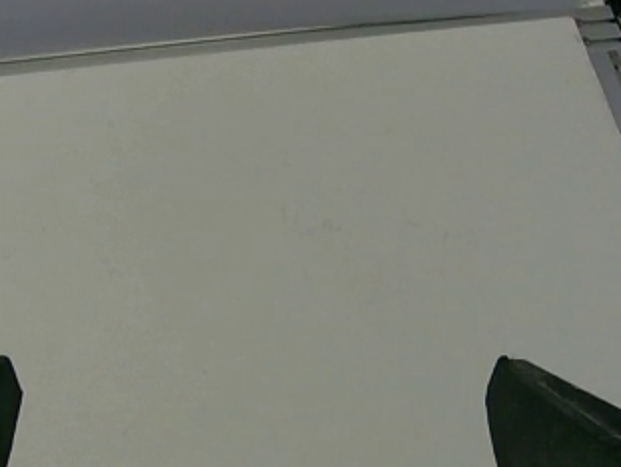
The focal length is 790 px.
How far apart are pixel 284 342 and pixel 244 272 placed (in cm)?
7.1

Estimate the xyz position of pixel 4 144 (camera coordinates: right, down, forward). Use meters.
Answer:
(-0.285, -0.083, 0.715)

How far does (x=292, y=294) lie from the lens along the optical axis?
0.58 meters

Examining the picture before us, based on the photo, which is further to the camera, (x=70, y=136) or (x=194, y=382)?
(x=70, y=136)

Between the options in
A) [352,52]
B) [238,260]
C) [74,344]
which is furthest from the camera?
[352,52]

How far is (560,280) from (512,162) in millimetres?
119

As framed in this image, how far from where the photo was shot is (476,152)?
2.169 feet

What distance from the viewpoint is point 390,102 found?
708 mm

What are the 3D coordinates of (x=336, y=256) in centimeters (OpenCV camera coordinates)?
(1.9, 1.8, 60.1)

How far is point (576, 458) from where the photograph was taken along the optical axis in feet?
0.35

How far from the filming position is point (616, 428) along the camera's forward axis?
0.339 feet

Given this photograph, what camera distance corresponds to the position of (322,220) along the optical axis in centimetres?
62.6

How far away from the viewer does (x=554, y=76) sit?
0.71 metres

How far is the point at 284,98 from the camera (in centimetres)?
72.4

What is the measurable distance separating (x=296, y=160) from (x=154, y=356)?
213mm

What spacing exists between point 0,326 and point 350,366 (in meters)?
0.27

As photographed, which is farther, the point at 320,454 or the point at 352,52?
the point at 352,52

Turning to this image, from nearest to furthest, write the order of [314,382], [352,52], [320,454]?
[320,454], [314,382], [352,52]

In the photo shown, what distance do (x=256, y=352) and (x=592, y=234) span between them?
26.3 cm

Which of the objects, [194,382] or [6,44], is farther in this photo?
[6,44]

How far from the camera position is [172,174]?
0.67 m

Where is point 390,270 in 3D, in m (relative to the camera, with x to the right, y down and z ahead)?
(0.058, 0.028, 0.589)

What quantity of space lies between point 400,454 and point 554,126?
1.058ft
